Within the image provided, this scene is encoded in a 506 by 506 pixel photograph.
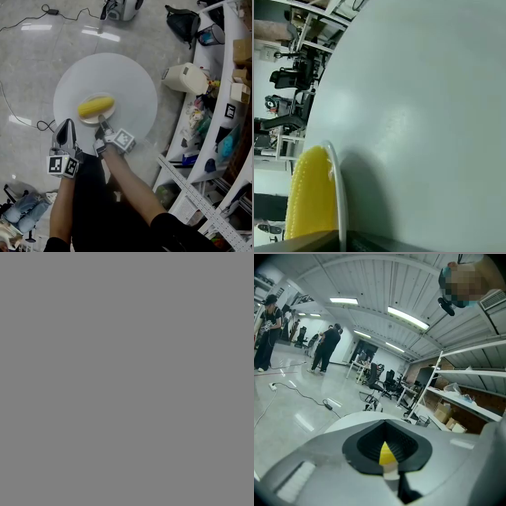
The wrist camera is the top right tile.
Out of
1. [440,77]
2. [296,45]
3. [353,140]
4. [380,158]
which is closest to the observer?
[440,77]

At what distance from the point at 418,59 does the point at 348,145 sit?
4.14 inches

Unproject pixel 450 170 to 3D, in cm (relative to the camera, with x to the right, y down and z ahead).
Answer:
(3.9, 2.2, 7.1)

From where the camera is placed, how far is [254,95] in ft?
11.883

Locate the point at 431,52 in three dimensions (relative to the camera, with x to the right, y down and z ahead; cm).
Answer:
(3.6, -5.1, 9.4)

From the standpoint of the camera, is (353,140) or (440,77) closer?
(440,77)

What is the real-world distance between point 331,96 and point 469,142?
18.5cm

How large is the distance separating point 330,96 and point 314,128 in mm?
75

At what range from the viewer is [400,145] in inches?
3.91

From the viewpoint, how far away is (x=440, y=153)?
7.8cm

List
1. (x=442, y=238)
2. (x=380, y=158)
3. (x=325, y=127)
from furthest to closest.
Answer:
(x=325, y=127) > (x=380, y=158) > (x=442, y=238)

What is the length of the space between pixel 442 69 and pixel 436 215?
87 mm

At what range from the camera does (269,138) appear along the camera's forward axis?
2.433m

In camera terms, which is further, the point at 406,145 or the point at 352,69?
the point at 352,69

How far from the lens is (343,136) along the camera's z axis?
0.160m

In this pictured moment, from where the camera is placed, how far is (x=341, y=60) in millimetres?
199

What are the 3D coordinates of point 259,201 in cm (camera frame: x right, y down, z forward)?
(-212.3, 124.8, 153.4)

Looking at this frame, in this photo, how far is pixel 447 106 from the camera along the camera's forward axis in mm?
82

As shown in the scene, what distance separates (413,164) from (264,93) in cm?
556.1

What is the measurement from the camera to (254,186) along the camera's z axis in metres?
2.797

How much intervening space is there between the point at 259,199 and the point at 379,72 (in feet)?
9.482

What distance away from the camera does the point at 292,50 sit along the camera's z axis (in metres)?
2.746
